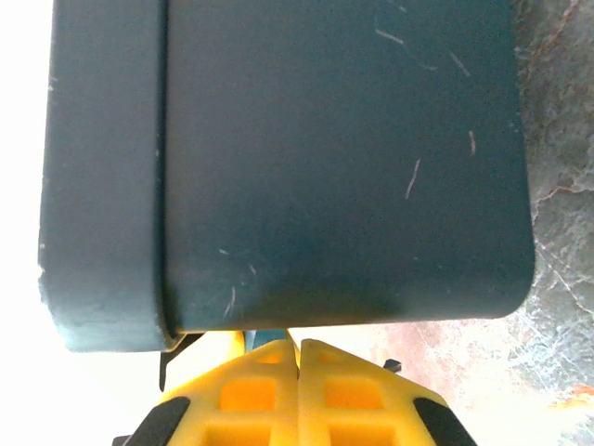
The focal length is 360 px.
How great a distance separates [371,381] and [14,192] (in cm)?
91.1

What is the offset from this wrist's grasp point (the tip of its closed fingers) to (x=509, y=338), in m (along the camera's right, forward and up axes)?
(0.068, 0.024, -0.004)

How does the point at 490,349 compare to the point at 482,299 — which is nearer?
the point at 482,299

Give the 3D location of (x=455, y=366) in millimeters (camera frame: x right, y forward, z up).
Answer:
(67, 157, -64)

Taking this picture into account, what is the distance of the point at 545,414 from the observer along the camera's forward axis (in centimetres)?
11.1

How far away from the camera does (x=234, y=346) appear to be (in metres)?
0.117

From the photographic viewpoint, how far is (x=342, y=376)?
7.1 centimetres

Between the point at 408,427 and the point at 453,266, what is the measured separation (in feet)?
0.085

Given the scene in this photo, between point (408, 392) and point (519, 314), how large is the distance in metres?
0.065

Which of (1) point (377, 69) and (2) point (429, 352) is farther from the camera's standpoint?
(2) point (429, 352)

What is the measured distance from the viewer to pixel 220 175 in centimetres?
5.6

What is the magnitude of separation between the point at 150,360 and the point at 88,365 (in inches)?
4.34

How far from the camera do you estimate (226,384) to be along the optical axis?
2.74 inches

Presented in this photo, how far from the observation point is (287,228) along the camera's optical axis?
0.056 meters

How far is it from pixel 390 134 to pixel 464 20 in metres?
0.025

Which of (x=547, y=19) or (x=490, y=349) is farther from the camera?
(x=490, y=349)

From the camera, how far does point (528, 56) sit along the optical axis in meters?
0.084

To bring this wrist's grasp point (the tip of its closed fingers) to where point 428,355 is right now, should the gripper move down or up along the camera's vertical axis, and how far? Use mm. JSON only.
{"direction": "down", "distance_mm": 32}

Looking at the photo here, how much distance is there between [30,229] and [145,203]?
33.55 inches

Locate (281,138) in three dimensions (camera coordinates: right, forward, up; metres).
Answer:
(-0.003, 0.057, 0.013)

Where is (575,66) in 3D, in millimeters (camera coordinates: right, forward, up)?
(57, 74, 32)

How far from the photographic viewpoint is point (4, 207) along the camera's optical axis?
0.734 metres

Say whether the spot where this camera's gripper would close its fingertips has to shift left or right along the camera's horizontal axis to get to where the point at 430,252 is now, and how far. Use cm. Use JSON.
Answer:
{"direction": "right", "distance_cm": 2.0}

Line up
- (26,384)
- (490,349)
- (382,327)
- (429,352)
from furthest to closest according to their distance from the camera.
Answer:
(26,384)
(382,327)
(429,352)
(490,349)

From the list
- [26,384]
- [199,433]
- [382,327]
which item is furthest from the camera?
[26,384]

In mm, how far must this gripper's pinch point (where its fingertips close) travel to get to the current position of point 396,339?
141

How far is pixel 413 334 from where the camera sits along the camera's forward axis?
0.190 m
